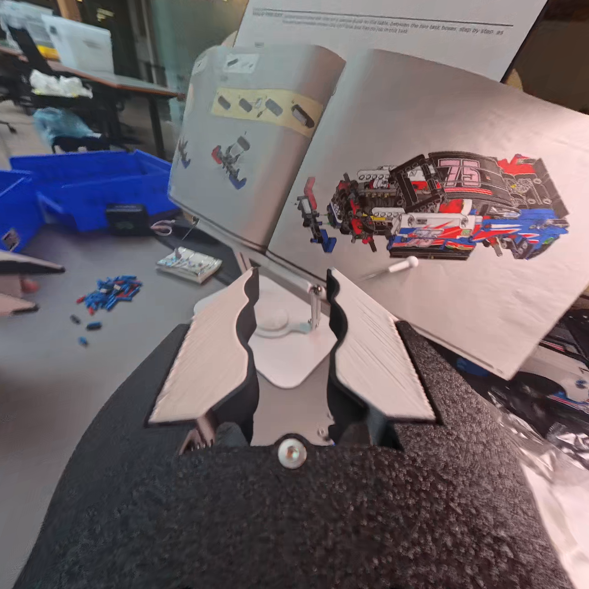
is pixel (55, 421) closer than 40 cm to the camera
Yes
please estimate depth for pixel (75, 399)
28.4 cm
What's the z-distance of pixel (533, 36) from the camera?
245.0 cm
